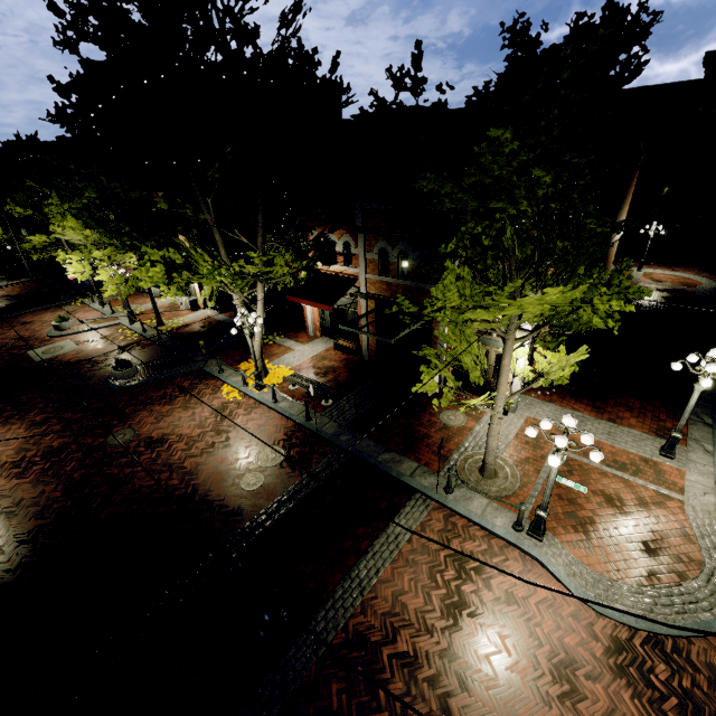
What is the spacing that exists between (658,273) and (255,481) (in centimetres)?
3274

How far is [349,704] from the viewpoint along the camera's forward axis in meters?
6.45

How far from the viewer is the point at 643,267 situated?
96.5ft

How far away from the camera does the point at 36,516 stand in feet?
34.1

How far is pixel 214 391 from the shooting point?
15883mm

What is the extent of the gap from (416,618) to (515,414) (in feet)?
26.4

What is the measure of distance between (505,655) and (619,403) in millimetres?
10504

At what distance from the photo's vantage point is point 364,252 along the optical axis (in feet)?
49.2

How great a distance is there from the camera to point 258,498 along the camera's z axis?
10586 millimetres

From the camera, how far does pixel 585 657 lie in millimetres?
6906

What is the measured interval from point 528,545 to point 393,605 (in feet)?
11.9

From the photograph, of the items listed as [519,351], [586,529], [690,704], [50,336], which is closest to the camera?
[690,704]

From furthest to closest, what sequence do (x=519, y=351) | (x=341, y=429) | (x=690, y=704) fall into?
(x=341, y=429)
(x=519, y=351)
(x=690, y=704)

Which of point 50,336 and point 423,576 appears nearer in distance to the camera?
point 423,576

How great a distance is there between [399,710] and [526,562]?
4.20 metres

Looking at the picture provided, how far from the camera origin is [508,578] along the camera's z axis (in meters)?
8.23

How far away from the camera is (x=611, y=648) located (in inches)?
276

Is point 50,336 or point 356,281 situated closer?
point 356,281

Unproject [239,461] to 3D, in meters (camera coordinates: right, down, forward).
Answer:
(-3.94, 3.46, 11.96)

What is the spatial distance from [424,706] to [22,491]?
12828 mm

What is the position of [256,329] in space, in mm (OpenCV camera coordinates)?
(-3895, -1098, 13773)

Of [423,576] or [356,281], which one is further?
[356,281]

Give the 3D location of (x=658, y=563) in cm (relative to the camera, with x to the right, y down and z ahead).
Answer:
(704, 481, 839)
